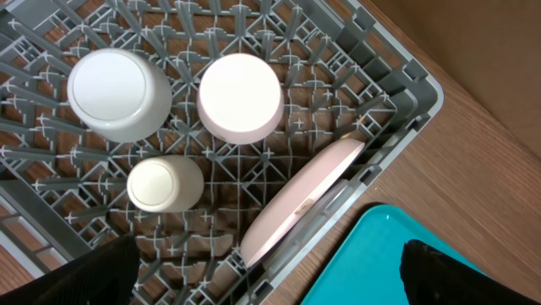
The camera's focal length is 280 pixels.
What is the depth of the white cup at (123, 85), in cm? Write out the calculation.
Physical size ≈ 10.3 cm
Opposite edges: (97, 133), (139, 57)
Apparent size = √((139 − 97)² + (133 − 57)²) = 87 px
Depth = focal length × physical size / apparent size = 280 × 10.3 / 87 = 33.1 cm
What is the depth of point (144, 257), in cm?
37.9
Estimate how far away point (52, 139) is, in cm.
38.0
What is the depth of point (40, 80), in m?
0.39
